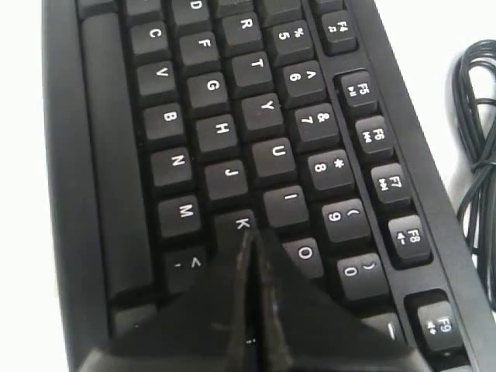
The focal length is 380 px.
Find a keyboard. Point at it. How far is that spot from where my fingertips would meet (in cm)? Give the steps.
Where the fingertips would meet: at (252, 278), depth ≈ 12.0 cm
Keyboard: at (208, 93), depth ≈ 14.8 cm
Ahead = object depth - fingertip depth = 14.8 - 12.0 = 2.8 cm
Right of the fingertips ≈ -1.6 cm
Down from the fingertips ≈ -6.4 cm
Straight-line distance = sqrt(ahead^2 + right^2 + down^2) = sqrt(2.8^2 + (-1.6)^2 + (-6.4)^2) = 7.2 cm
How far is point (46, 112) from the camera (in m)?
0.15
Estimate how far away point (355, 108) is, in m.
0.14
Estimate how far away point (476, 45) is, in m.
0.17
